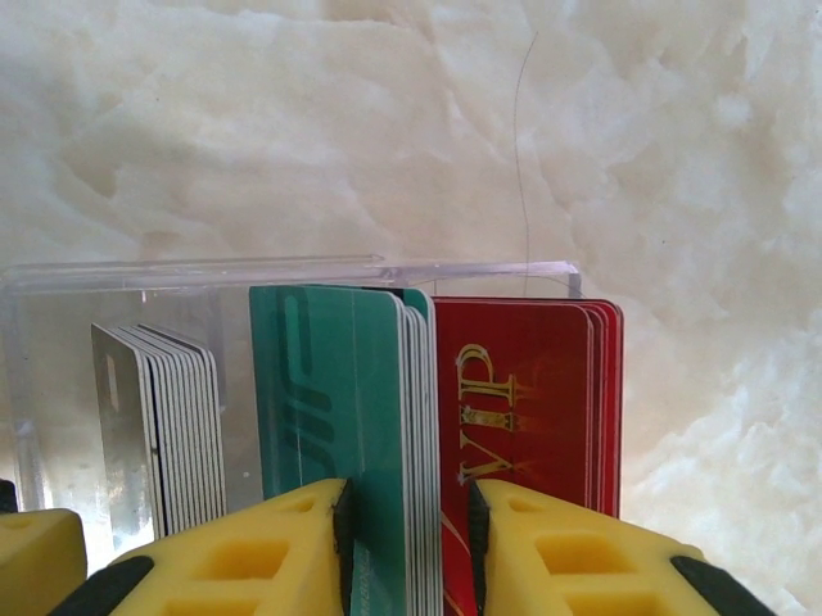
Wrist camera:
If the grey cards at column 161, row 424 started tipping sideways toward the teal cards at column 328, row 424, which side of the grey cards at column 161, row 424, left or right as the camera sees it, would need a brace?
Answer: Right
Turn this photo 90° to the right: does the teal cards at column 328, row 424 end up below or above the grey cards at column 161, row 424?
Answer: Below
